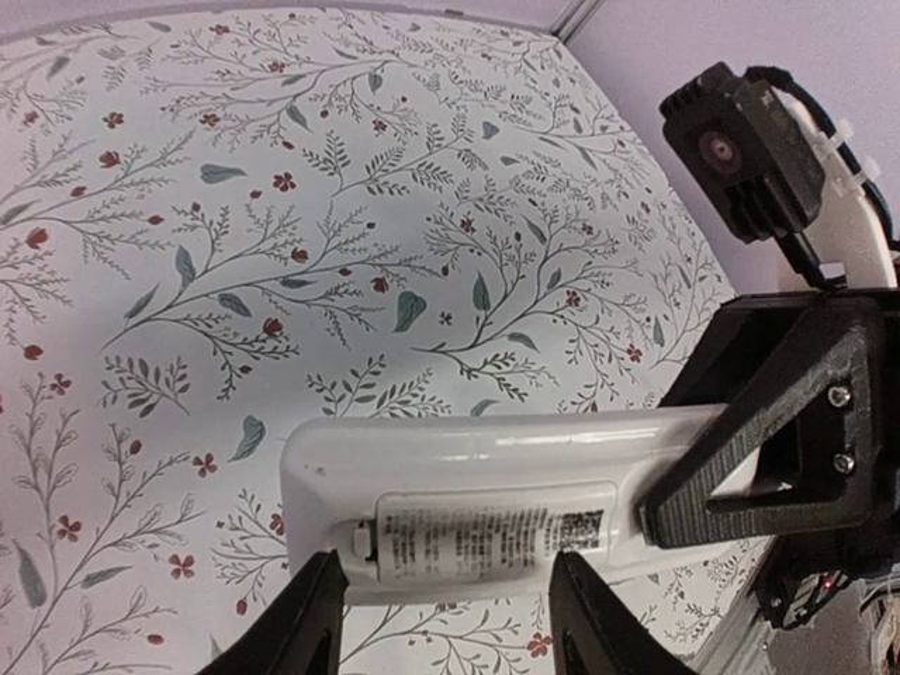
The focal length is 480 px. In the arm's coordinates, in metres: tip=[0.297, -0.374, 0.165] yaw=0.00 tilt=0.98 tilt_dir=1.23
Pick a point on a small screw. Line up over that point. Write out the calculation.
Small screw: at (838, 394)
Going straight down, the gripper lands at: (434, 577)
Gap right in the image ≈ 0.092 m
Gap up in the image ≈ 0.035 m
Image right, in the arm's axes = (cos(yaw), sin(yaw)) = (cos(0.00), sin(0.00)) = (1.000, 0.000)
Image up, in the arm's axes = (-sin(yaw), cos(yaw)) = (0.000, 1.000)
Move = gap right × image right + gap up × image up = 0.092 × (1.000, 0.000) + 0.035 × (0.000, 1.000) = (0.092, 0.035) m
Goal = tip + move = (0.297, -0.374) + (0.092, 0.035) = (0.389, -0.339) m
Length of the move = √(0.092² + 0.035²) = 0.098 m
Lined up to begin with (within 0.02 m)? 0.098 ≥ 0.02, so no
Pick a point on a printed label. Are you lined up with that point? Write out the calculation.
Printed label: at (498, 535)
Going straight down, the gripper lands at: (434, 577)
Gap right in the image ≈ 0.012 m
Gap up in the image ≈ 0.009 m
Image right, in the arm's axes = (cos(yaw), sin(yaw)) = (cos(0.00), sin(0.00)) = (1.000, 0.000)
Image up, in the arm's axes = (-sin(yaw), cos(yaw)) = (0.000, 1.000)
Move = gap right × image right + gap up × image up = 0.012 × (1.000, 0.000) + 0.009 × (0.000, 1.000) = (0.012, 0.009) m
Goal = tip + move = (0.297, -0.374) + (0.012, 0.009) = (0.309, -0.365) m
Length of the move = √(0.012² + 0.009²) = 0.015 m
Lined up (within 0.02 m)? 0.015 < 0.02, so yes
